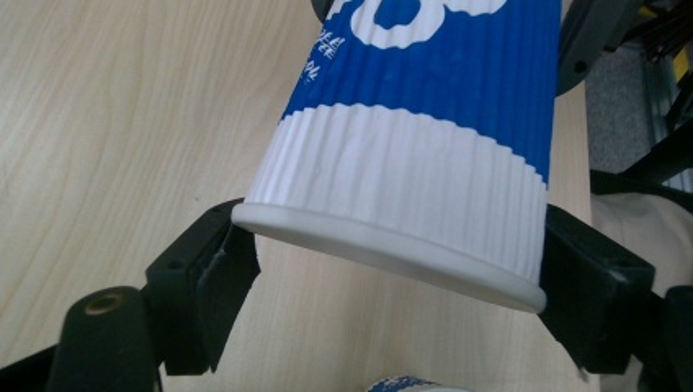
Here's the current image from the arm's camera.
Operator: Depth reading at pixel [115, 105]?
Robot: 0.259 meters
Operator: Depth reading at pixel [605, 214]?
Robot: 0.363 meters
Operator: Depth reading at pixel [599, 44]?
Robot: 0.091 meters
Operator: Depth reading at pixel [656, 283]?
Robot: 0.325 meters
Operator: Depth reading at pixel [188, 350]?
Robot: 0.066 meters
